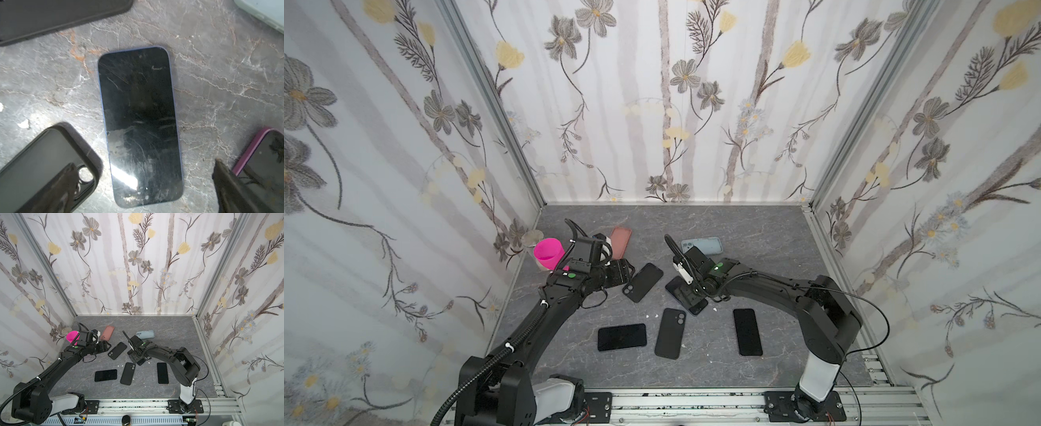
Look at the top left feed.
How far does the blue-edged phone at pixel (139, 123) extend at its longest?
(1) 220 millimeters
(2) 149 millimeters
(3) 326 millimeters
(2)
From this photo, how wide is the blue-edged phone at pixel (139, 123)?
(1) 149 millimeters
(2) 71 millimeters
(2)
